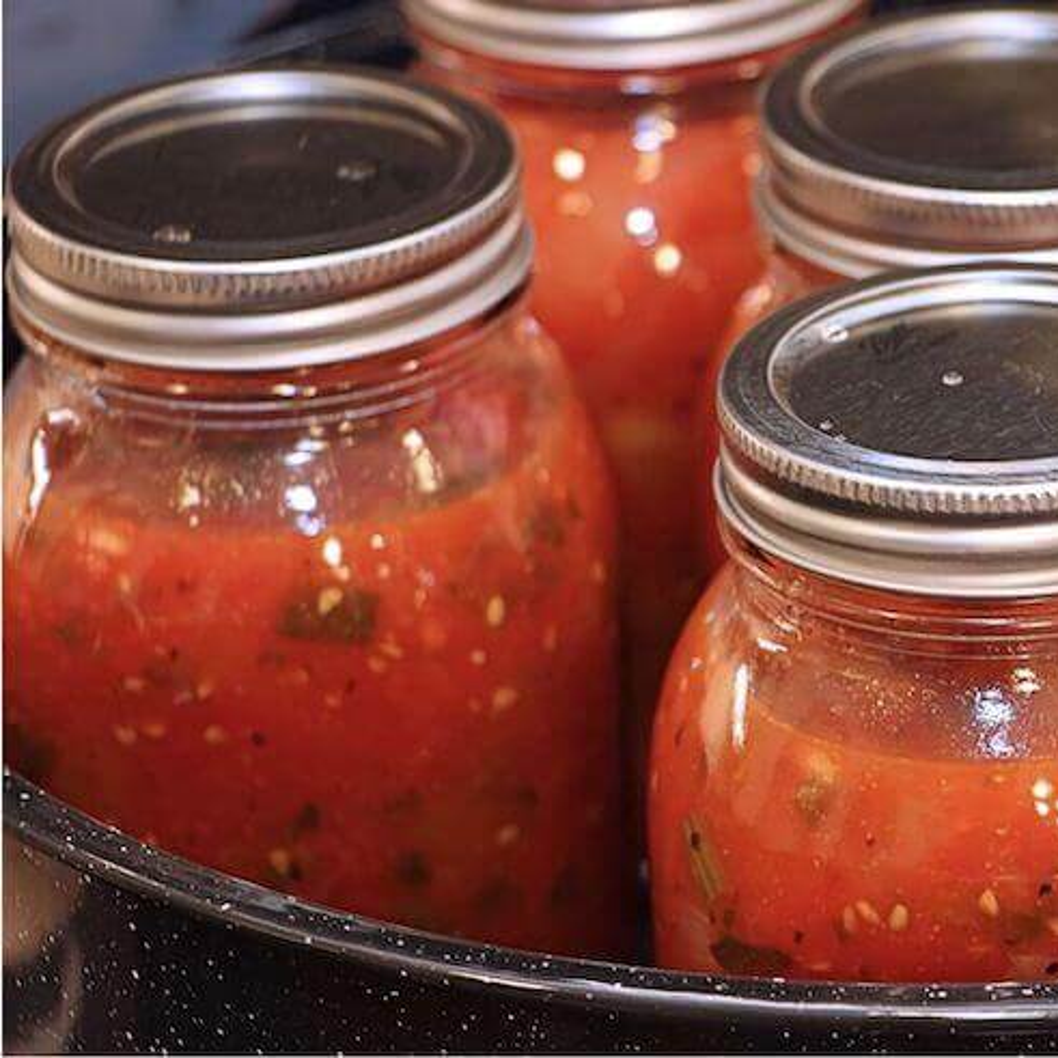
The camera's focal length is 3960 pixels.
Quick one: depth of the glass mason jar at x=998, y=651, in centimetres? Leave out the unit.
52.1
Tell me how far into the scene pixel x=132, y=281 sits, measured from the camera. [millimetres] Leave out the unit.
560
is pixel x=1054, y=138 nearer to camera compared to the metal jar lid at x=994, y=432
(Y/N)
N
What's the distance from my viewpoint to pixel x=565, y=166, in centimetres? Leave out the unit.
66.5
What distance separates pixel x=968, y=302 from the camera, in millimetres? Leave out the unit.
568
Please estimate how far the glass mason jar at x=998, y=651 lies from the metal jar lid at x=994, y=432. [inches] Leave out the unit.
1.2
